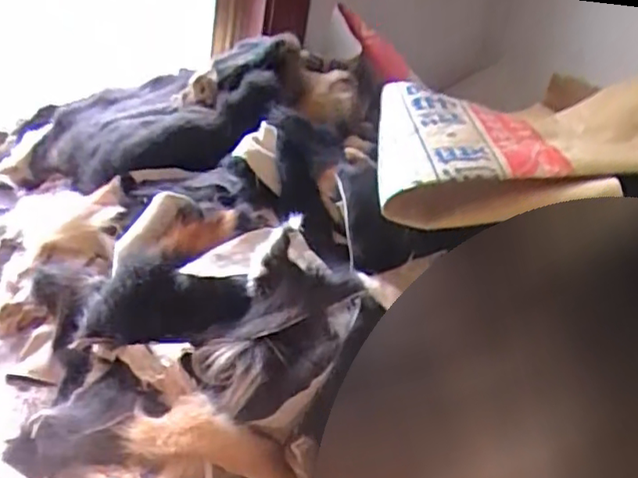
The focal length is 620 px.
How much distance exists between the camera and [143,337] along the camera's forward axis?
1.850 feet

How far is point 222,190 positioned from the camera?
2.336 ft

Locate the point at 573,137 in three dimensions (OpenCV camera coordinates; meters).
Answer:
(0.264, -0.106, 0.638)

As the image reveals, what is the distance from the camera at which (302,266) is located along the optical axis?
1.765 ft

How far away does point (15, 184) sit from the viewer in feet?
3.153

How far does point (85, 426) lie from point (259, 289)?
0.585 ft

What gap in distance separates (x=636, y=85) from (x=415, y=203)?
0.920 ft

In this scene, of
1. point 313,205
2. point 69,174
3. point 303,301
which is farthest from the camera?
point 69,174

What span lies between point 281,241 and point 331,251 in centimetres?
12.5

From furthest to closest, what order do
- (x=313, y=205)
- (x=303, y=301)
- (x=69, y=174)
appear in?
(x=69, y=174) > (x=313, y=205) > (x=303, y=301)

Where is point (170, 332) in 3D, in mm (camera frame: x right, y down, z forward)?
(-136, 85, 565)

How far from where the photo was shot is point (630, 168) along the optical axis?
1.934ft

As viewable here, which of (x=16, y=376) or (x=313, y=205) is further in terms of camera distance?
(x=313, y=205)

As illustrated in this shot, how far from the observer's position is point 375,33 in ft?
2.807

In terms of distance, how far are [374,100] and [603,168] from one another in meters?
0.369

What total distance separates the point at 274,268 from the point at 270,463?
16.5cm

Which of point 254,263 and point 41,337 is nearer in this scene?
point 254,263

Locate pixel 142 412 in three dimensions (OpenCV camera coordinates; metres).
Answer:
(-0.145, 0.142, 0.510)

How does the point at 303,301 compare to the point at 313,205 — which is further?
the point at 313,205

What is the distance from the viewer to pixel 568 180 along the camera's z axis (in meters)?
0.585

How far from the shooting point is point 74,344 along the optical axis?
54.9 centimetres

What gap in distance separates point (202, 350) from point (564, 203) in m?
0.364

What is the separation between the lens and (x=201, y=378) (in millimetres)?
515
